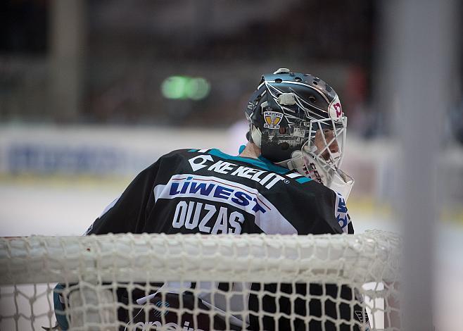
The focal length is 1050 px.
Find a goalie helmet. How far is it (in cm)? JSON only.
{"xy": [299, 123], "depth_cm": 255.9}
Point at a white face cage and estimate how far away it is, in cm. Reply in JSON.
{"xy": [326, 142], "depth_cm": 260.2}
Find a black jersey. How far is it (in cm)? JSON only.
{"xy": [224, 198], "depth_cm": 235.2}
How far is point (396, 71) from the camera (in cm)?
147.5
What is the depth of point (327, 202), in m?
2.305
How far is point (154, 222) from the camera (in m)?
2.438
